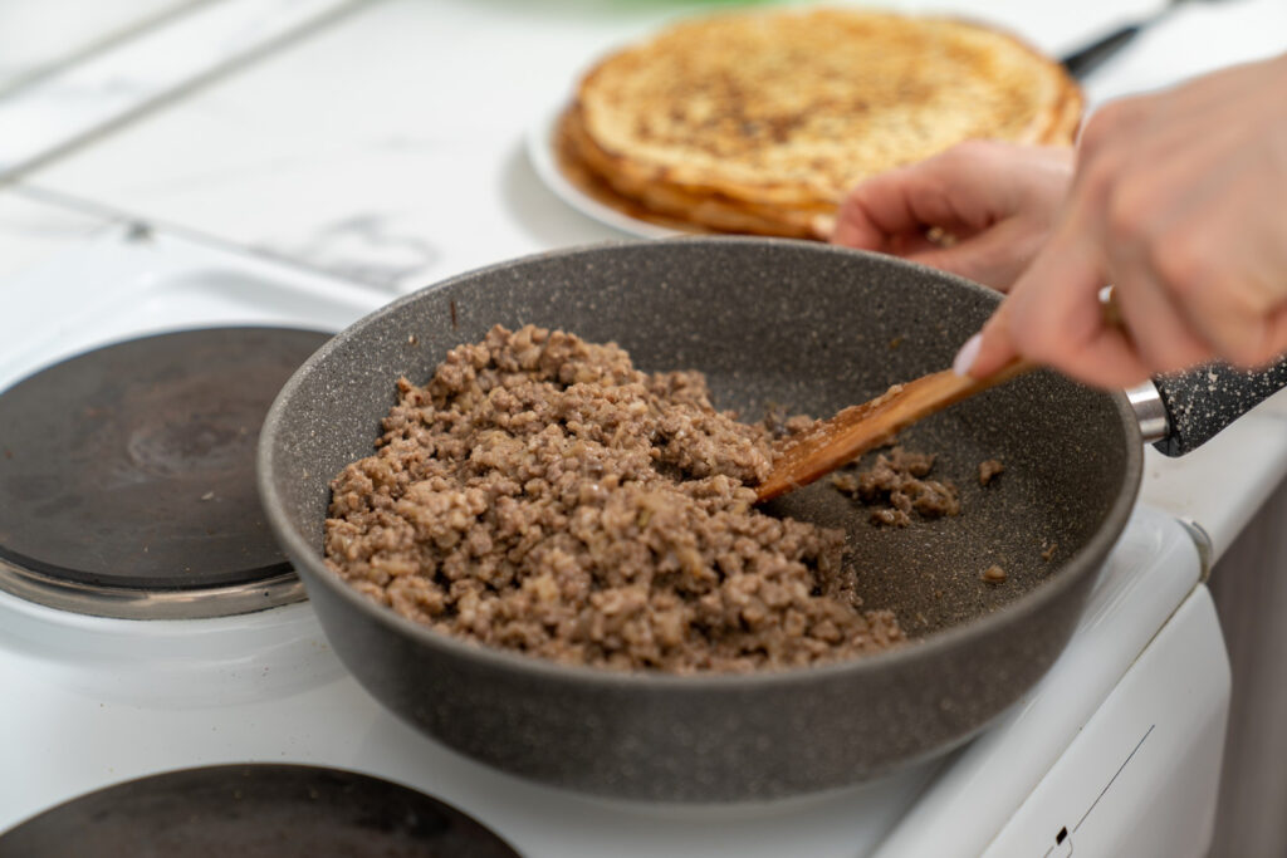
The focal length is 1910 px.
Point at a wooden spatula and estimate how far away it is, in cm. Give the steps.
Position in the image: (871, 425)
Edge pixels: (755, 489), (1026, 361)
Size in pixels = √((1026 − 755)² + (489 − 361)²) = 300 px
Actual size ≈ 9.4 cm
Depth = focal length × actual size ÷ size in pixels = 1910 × 9.4 ÷ 300 = 59.8 cm
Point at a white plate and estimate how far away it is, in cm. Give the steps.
Position in the image: (572, 191)
Edge pixels: (528, 136), (668, 236)
Size in pixels = √((668 − 528)² + (236 − 136)²) = 172 px
Actual size ≈ 8.0 cm
Depth = focal length × actual size ÷ size in pixels = 1910 × 8.0 ÷ 172 = 88.8 cm
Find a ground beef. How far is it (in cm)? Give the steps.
Position in the image: (588, 519)
Edge pixels: (350, 465), (894, 619)
Size in pixels = √((894 − 350)² + (619 − 465)²) = 565 px
Actual size ≈ 17.2 cm
Depth = focal length × actual size ÷ size in pixels = 1910 × 17.2 ÷ 565 = 58.1 cm
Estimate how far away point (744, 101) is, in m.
0.971
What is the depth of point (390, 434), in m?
0.630
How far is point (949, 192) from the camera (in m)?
0.753
